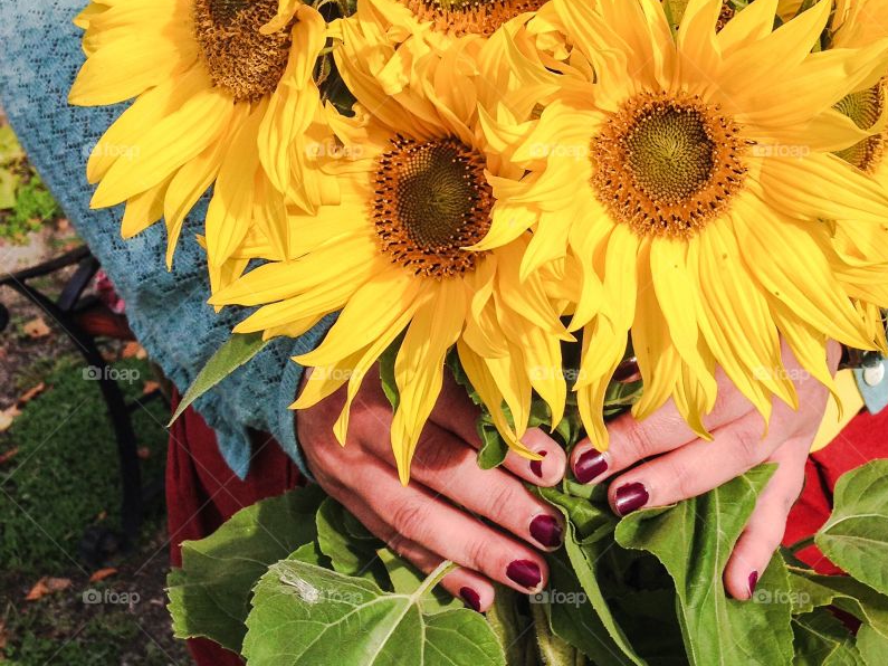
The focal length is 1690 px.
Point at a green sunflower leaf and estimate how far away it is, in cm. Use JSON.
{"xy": [237, 565], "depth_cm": 60.2}
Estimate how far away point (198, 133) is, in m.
0.479
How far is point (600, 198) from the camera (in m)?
0.466
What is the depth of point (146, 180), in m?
0.477
